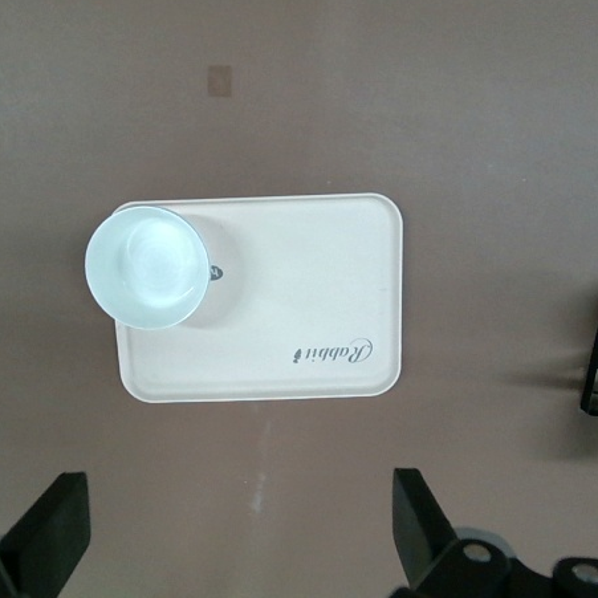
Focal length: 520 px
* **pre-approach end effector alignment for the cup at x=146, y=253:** left 123 mm and up 63 mm
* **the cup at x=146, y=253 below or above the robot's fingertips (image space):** above
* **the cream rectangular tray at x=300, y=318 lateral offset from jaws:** right 36 mm
